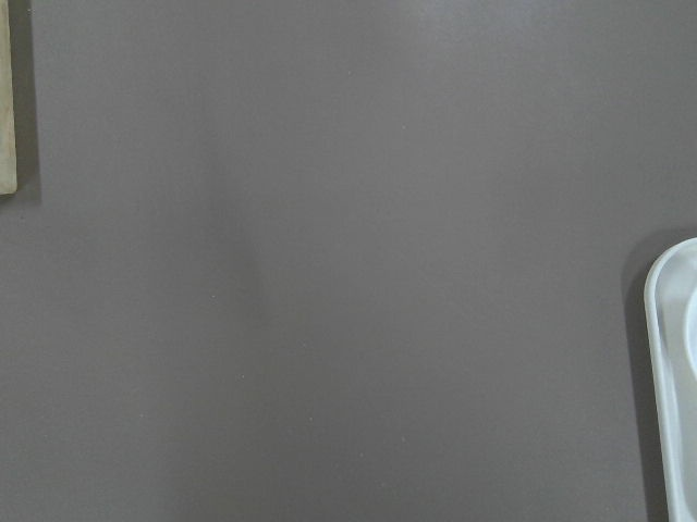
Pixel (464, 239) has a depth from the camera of 30.0 cm.
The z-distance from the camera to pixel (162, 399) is 29.0 cm.
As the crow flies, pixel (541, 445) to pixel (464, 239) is 12.8 cm.
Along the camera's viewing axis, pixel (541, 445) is 29.4 cm out.
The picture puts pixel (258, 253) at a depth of 29.6 cm.
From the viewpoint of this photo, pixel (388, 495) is 29.0 cm away.
